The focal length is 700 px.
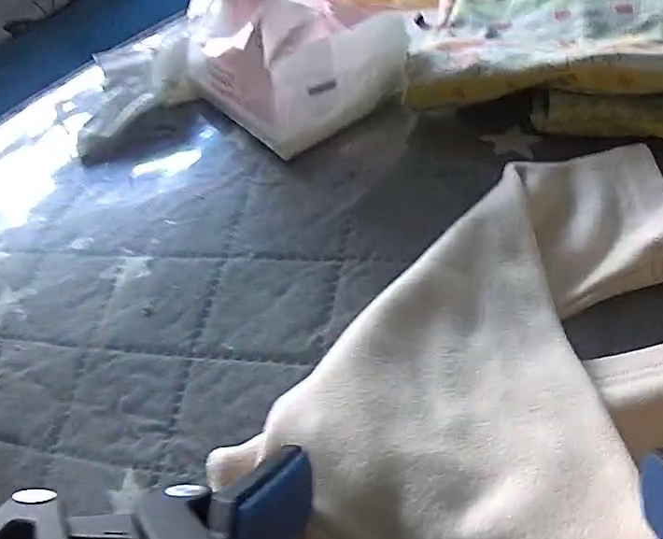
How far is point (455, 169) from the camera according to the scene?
0.319 meters

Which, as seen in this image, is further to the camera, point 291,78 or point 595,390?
point 291,78

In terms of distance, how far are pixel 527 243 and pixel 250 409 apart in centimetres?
12.2

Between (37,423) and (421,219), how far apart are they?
19.2 cm

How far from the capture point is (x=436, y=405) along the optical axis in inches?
8.06

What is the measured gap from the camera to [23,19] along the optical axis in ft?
4.628

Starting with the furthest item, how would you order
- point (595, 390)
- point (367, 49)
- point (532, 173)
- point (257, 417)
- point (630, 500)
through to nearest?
point (367, 49) → point (532, 173) → point (257, 417) → point (595, 390) → point (630, 500)

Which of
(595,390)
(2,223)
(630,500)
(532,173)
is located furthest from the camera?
(2,223)

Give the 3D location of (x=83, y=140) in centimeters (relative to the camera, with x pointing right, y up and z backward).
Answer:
(-15.2, 7.6, -39.6)

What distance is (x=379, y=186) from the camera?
32.2 centimetres

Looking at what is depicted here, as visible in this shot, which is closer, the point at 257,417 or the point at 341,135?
the point at 257,417

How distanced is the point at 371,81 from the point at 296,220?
81 millimetres

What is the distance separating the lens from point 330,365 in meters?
0.215

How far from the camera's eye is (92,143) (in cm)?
39.8

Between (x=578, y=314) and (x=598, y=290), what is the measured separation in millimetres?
12

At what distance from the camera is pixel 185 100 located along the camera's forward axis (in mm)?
407

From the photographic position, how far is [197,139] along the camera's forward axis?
380 mm

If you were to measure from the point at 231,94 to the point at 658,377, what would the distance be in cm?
25.5

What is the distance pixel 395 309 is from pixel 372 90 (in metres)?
0.149

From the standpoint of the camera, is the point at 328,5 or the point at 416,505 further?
the point at 328,5

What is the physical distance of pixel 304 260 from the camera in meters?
0.303

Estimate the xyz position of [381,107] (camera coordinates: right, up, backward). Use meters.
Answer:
(0.025, 0.085, -0.361)

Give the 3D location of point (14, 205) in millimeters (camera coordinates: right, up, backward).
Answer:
(-193, 38, -387)
